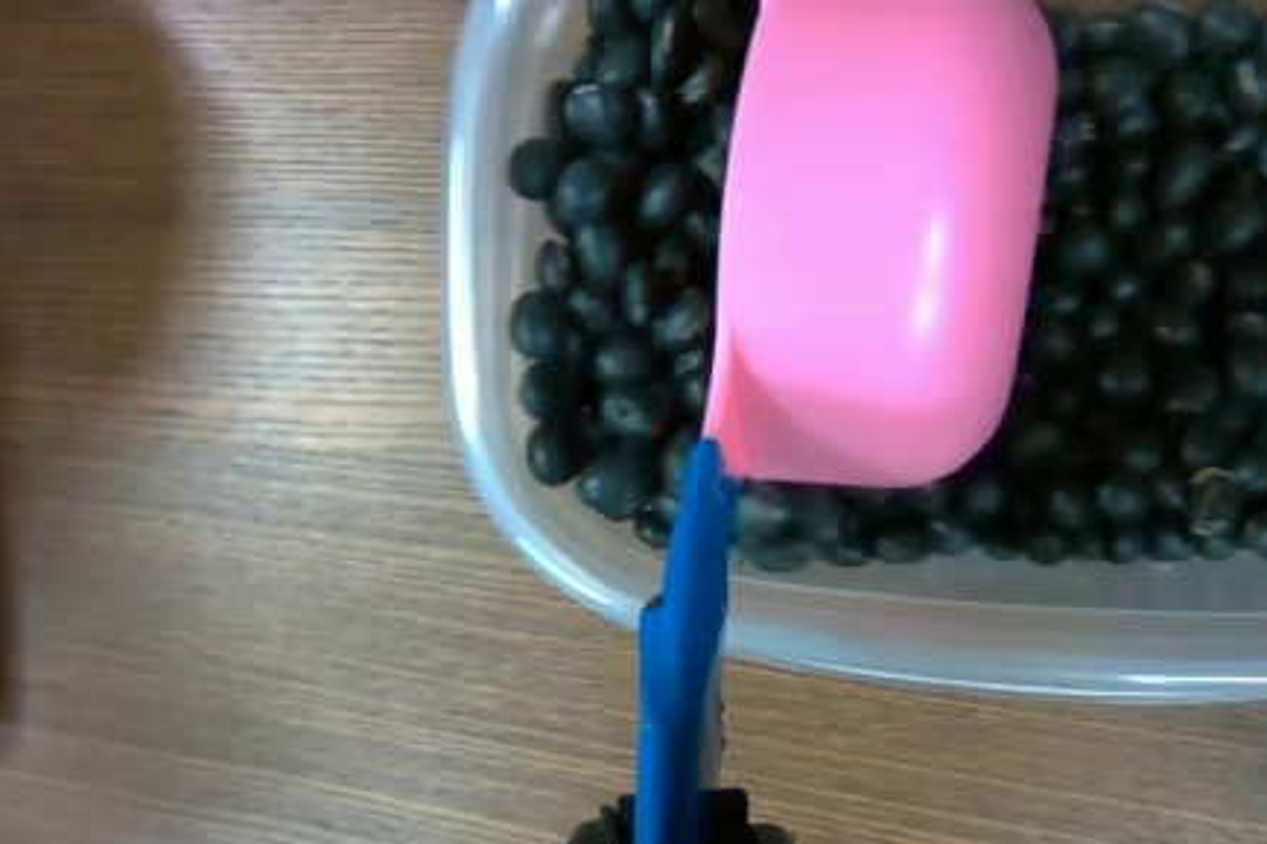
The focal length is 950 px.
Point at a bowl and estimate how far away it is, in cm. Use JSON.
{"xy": [1037, 617], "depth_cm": 13.5}
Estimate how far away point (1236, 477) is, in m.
0.15
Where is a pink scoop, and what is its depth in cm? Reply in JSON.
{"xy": [894, 103], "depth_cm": 11.5}
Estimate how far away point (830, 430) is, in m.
0.12
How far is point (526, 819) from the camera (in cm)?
22.8
